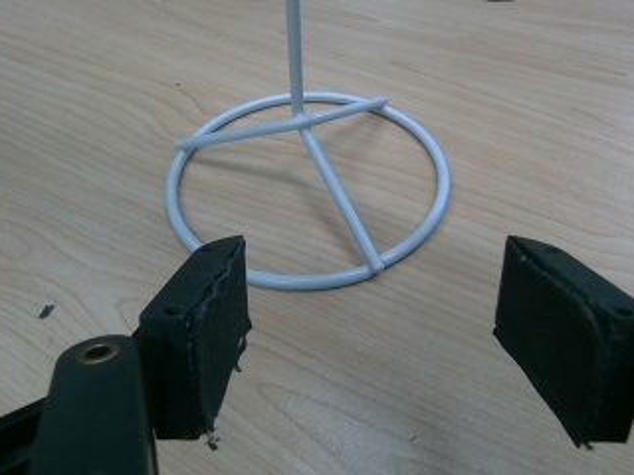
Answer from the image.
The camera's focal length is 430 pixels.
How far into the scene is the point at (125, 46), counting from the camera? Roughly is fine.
about 12 inches

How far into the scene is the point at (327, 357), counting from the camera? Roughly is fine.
about 6 inches

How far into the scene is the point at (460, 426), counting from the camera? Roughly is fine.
about 5 inches

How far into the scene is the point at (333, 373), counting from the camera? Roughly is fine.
about 6 inches

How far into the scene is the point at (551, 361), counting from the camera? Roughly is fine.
about 3 inches

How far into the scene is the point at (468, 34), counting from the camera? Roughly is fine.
about 12 inches

